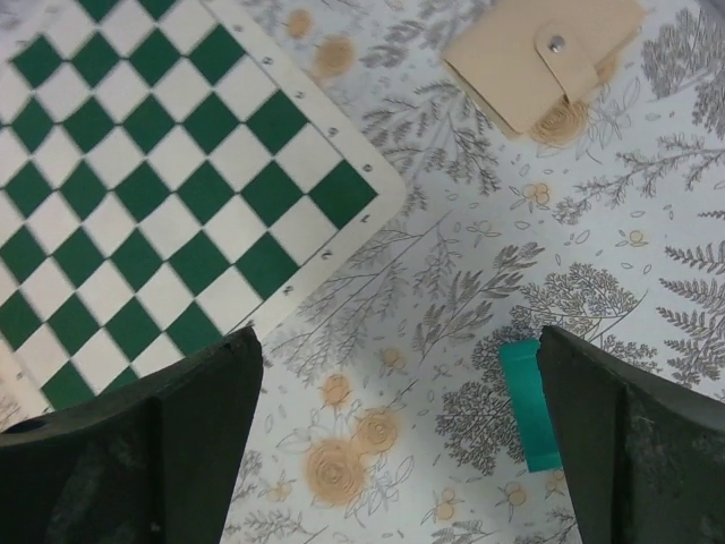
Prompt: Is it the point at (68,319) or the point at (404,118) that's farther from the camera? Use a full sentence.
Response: Between the point at (68,319) and the point at (404,118), the object deeper in the scene is the point at (68,319).

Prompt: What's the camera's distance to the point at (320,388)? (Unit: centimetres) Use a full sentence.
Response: The camera is separated from the point at (320,388) by 34.0 centimeters.

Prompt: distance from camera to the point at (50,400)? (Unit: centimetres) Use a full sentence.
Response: From the viewpoint of this photo, the point at (50,400) is 39.5 centimeters away.

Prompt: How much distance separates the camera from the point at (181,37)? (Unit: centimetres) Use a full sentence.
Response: The point at (181,37) lies at roughly 38.5 centimeters from the camera.

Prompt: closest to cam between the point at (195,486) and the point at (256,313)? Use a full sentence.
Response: Checking the point at (195,486) against the point at (256,313), the one with less depth is the point at (195,486).

